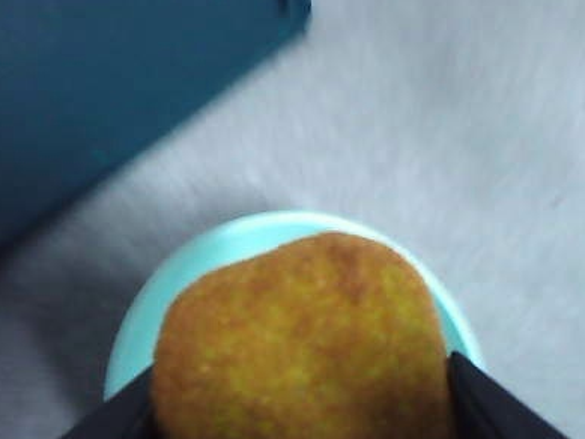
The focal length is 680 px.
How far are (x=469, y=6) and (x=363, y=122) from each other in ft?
0.367

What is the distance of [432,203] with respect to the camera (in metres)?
0.322

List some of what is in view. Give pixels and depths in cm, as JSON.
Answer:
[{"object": "golden oval fruit", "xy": [307, 406], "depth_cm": 9.0}]

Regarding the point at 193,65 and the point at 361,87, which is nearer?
the point at 193,65

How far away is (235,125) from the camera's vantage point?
307 mm

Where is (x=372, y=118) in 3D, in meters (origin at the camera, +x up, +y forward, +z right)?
(0.050, 0.331, 0.039)

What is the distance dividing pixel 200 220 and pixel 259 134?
0.051 meters

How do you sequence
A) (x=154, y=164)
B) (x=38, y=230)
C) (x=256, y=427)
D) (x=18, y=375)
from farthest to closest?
(x=154, y=164)
(x=38, y=230)
(x=18, y=375)
(x=256, y=427)

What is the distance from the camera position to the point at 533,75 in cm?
37.5

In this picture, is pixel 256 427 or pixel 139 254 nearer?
pixel 256 427

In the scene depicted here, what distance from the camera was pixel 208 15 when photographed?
32.3 centimetres

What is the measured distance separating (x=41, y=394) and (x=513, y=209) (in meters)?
0.227

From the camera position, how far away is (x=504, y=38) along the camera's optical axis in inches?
14.94

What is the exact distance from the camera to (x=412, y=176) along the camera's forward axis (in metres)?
0.324

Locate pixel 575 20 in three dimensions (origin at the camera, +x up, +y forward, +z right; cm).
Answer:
(11.9, 40.3, 16.9)

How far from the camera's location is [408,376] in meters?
0.095

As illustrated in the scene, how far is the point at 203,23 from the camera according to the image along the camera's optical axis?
1.051 feet
